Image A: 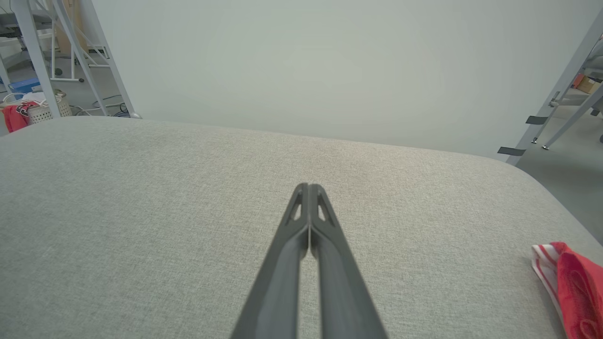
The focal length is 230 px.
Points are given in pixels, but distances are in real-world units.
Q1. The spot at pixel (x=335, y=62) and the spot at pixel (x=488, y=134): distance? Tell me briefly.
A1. The distance is about 17.3 inches.

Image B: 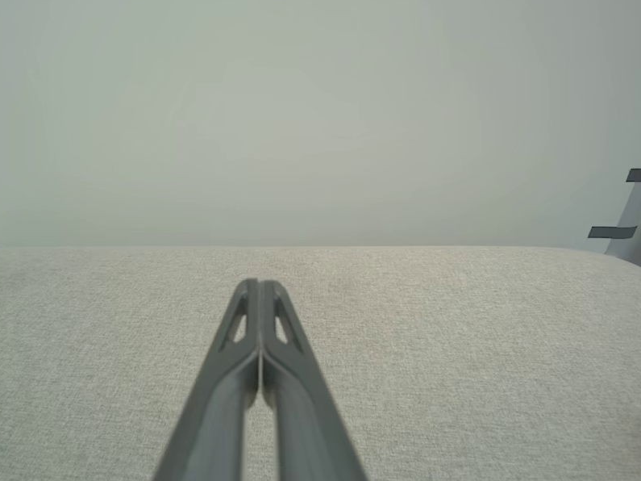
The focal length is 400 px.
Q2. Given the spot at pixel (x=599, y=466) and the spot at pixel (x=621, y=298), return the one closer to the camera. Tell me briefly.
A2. The spot at pixel (x=599, y=466).

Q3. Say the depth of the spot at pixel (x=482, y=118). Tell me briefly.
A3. It's about 23.8 inches away.

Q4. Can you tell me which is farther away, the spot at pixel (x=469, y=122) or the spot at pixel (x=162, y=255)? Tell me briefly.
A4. Farther: the spot at pixel (x=469, y=122)

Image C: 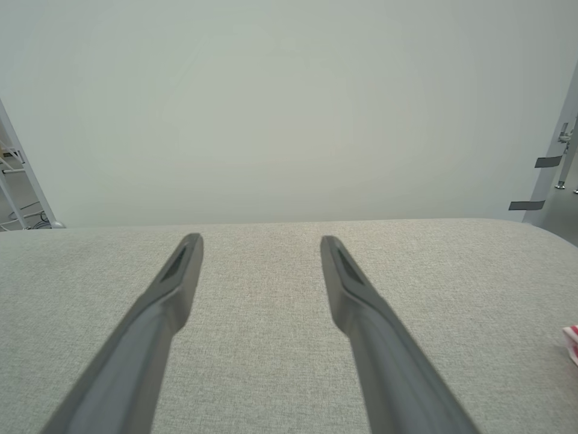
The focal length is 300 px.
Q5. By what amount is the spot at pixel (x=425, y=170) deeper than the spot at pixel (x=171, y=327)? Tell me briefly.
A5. That's about 21.9 inches.

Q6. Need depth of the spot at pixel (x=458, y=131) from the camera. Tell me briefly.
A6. Looks like 23.4 inches.

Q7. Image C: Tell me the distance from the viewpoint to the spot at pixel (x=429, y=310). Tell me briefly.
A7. 11.7 inches.

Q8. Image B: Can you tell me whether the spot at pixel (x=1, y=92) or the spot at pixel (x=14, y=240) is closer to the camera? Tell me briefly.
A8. The spot at pixel (x=1, y=92) is closer.

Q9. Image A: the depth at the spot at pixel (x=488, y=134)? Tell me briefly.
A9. The camera is 23.1 inches from the spot at pixel (x=488, y=134).

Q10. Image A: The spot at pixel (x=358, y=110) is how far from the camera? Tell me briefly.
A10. 24.4 inches.

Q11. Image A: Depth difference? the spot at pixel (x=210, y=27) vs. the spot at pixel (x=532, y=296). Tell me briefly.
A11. Just about 14.1 inches.

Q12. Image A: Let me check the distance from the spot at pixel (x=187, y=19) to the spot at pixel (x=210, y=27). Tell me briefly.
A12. Looks like 2.5 inches.

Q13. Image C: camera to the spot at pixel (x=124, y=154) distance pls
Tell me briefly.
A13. 25.7 inches, roughly.

